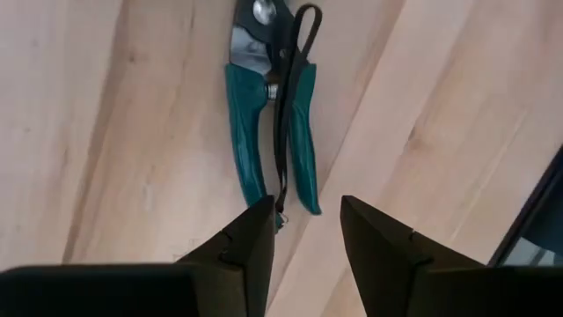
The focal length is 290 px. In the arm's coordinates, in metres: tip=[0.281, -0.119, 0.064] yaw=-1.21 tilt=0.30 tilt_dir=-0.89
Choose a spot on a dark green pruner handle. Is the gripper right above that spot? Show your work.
Dark green pruner handle: at (300, 129)
Where the gripper would land: (269, 164)
Gap right in the picture ≈ 0.015 m
Gap up in the picture ≈ 0.023 m
Picture right, in the arm's axes = (cos(yaw), sin(yaw)) = (cos(-1.21), sin(-1.21)) = (0.353, -0.936)
Picture up, in the arm's axes = (-sin(yaw), cos(yaw)) = (0.936, 0.353)
Move = gap right × picture right + gap up × picture up = 0.015 × (0.353, -0.936) + 0.023 × (0.936, 0.353) = (0.027, -0.006) m
New position = tip + move = (0.281, -0.119) + (0.027, -0.006) = (0.308, -0.125) m
Length of the move = √(0.027² + (-0.006)²) = 0.028 m
Lined up (within 0.02 m)? 0.028 ≥ 0.02, so no
